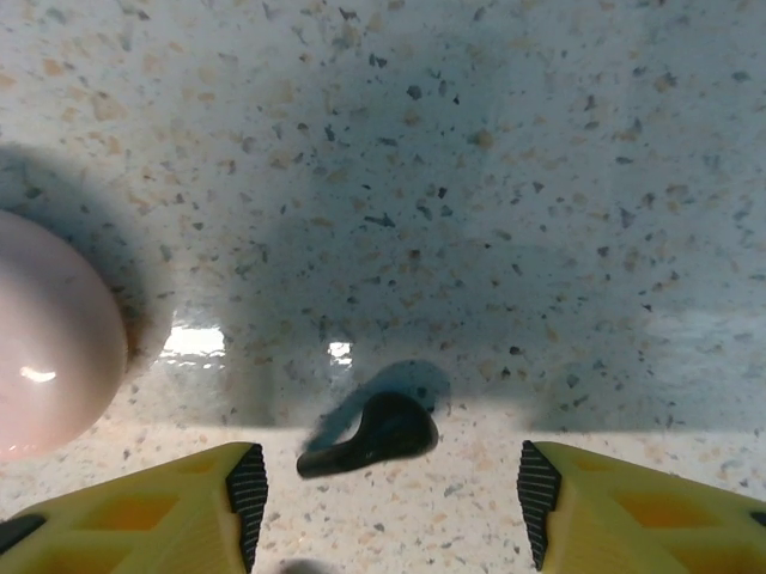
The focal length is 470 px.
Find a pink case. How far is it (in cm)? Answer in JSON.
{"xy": [48, 335], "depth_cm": 7.7}
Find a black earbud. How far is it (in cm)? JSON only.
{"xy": [374, 433], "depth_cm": 9.6}
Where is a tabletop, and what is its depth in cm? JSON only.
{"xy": [504, 178], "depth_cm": 8.3}
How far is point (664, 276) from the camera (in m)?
0.088
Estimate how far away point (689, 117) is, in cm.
7.8
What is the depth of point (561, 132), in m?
0.080
